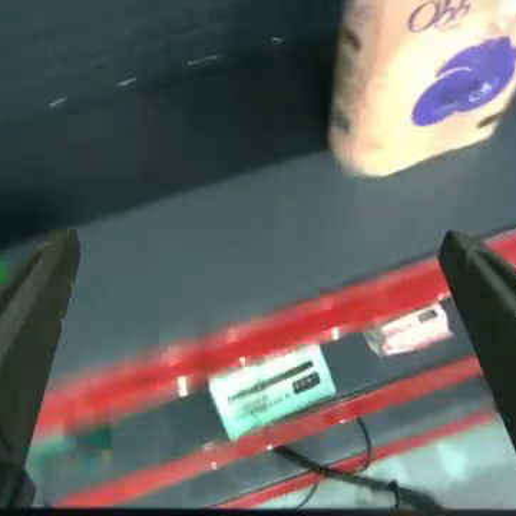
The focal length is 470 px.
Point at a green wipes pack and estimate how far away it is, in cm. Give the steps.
Location: (274, 387)
Edges: (218, 410), (327, 369)
Size in pixels = √((327 − 218)² + (410 − 369)²) = 116 px
Physical size ≈ 17.1 cm
Depth = focal length × physical size / size in pixels = 470 × 17.1 / 116 = 69.3 cm
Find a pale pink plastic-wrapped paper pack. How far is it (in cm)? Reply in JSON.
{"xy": [436, 56], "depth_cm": 29.8}
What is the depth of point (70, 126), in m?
0.504
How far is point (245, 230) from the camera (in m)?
0.403
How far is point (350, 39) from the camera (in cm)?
32.5
